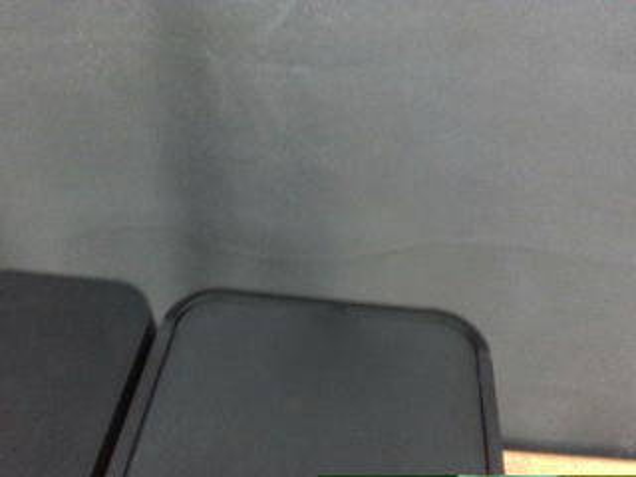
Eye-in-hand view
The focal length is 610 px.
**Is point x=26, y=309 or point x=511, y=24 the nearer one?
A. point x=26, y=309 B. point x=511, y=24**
A. point x=26, y=309

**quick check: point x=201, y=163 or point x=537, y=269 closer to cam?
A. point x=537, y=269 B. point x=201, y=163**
B. point x=201, y=163

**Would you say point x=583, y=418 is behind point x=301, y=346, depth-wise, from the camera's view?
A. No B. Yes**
B. Yes

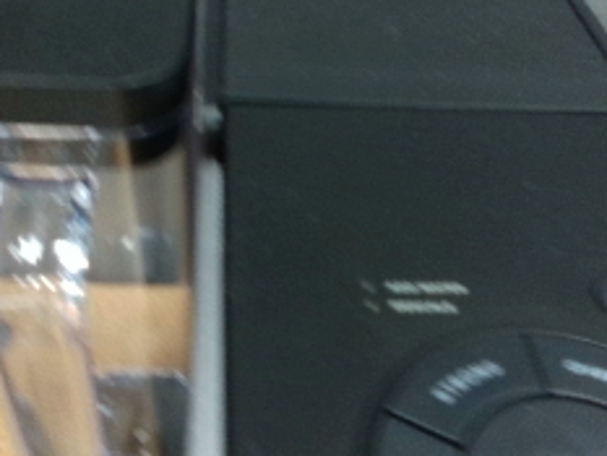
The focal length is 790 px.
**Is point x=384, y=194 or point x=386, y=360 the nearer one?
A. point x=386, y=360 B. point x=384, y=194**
A. point x=386, y=360

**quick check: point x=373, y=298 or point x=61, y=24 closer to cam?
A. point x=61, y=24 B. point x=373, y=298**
B. point x=373, y=298

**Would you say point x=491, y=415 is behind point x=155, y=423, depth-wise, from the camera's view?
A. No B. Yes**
A. No

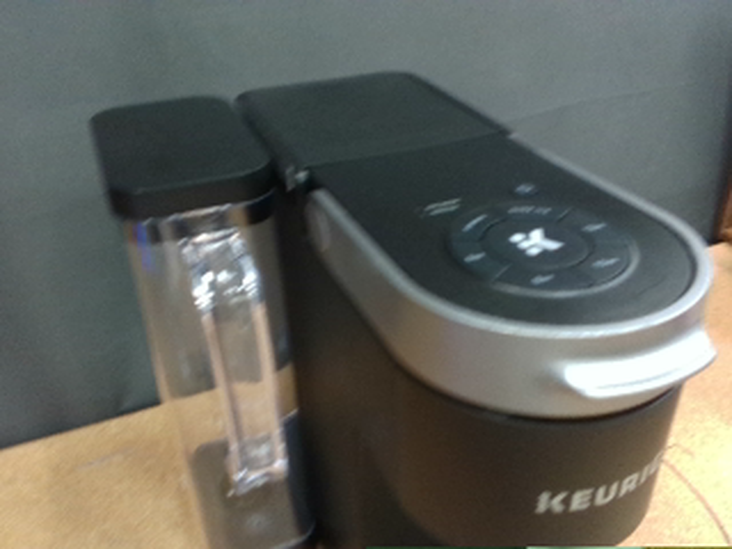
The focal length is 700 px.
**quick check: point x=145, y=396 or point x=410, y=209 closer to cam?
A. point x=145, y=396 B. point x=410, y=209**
B. point x=410, y=209

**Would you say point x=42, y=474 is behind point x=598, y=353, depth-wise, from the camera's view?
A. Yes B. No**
A. Yes

